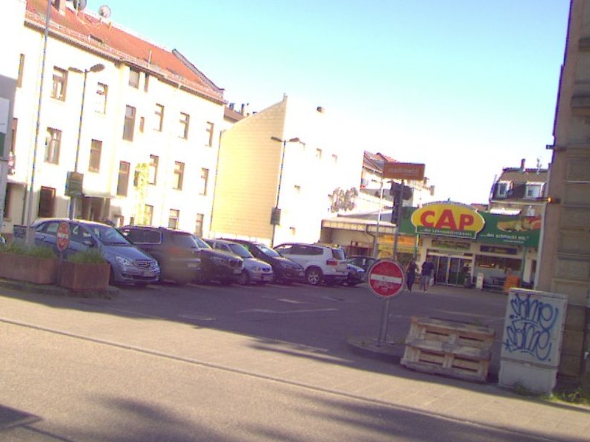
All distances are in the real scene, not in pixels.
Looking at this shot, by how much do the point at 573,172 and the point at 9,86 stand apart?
28741mm

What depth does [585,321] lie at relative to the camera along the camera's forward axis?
34.1ft

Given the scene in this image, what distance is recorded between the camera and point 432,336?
11.5m

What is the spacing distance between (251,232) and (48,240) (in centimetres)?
3533

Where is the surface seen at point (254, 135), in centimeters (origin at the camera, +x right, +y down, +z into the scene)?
(-311, -618, 5540)

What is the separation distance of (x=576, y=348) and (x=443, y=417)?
113 inches

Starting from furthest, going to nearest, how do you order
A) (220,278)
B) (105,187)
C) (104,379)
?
(105,187) > (220,278) > (104,379)

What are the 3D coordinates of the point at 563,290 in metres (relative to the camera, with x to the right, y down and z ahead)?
(3.86, 0.97, 10.61)

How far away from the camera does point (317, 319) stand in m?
18.0

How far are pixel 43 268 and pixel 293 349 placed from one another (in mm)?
6796

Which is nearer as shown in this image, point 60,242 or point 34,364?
point 34,364

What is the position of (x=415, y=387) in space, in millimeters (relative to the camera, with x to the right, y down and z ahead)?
(1690, 2265, 10179)

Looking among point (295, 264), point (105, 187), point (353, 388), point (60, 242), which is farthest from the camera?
point (105, 187)

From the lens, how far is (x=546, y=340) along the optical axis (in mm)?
10251

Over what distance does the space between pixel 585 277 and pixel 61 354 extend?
24.3 ft

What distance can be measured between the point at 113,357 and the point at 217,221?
46.7 m

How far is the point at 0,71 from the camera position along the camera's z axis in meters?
32.7

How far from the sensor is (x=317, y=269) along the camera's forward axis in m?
29.8

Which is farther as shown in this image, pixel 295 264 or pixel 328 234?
pixel 328 234

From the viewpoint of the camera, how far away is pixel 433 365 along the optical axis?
11191mm

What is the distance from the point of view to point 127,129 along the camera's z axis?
1874 inches

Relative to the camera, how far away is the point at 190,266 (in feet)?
70.7

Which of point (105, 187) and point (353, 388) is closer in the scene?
point (353, 388)
